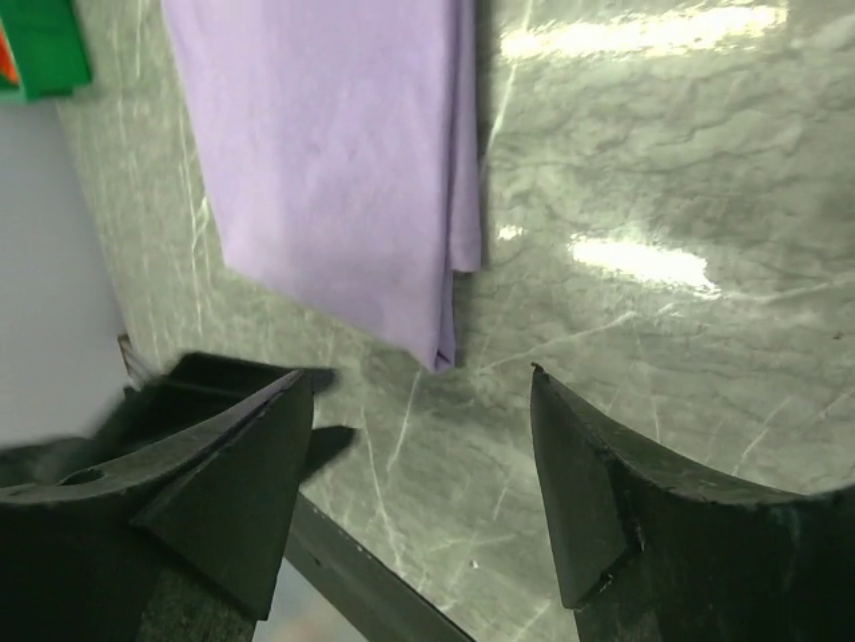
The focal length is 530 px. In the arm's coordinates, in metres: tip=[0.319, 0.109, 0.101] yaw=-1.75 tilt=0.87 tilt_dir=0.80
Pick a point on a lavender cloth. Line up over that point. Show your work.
Lavender cloth: at (330, 107)
Where the gripper would land: (586, 296)
Error right in the picture ≈ -0.134 m
Error up in the picture ≈ 0.066 m
Picture right, in the arm's axes = (cos(yaw), sin(yaw)) = (cos(-1.75), sin(-1.75)) = (-0.178, -0.984)
Picture up, in the arm's axes = (-sin(yaw), cos(yaw)) = (0.984, -0.178)
Move = error right · picture right + error up · picture up = -0.134 · (-0.178, -0.984) + 0.066 · (0.984, -0.178) = (0.089, 0.120) m
Goal = tip + move = (0.319, 0.109) + (0.089, 0.120) = (0.408, 0.229) m
Length of the move = √(0.089² + 0.120²) = 0.149 m
Already lined up (within 0.02 m)? 0.149 ≥ 0.02, so no
